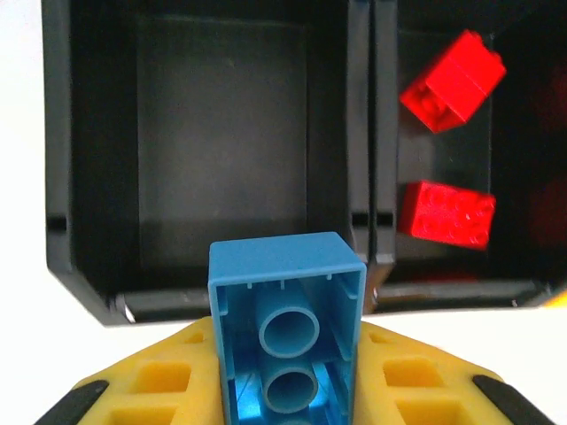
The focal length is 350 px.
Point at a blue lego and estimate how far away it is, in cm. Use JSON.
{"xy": [286, 294], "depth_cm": 7.4}
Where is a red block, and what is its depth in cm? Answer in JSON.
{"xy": [452, 88], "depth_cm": 18.6}
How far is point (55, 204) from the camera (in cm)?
12.3
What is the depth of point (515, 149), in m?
0.204
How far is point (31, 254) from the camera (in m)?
0.196
